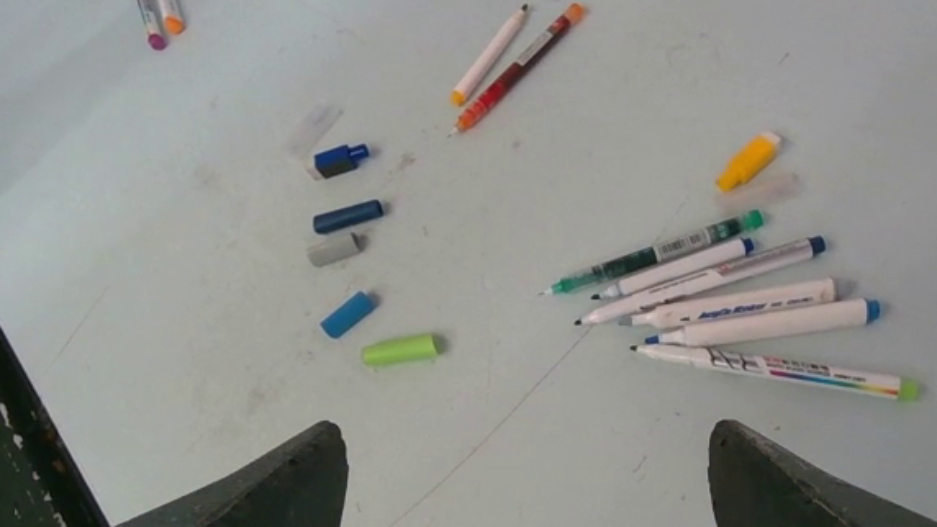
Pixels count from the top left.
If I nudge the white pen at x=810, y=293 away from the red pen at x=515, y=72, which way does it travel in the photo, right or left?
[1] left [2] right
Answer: 2
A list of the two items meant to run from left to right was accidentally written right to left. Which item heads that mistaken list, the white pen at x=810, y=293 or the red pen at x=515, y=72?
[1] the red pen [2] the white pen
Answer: 2
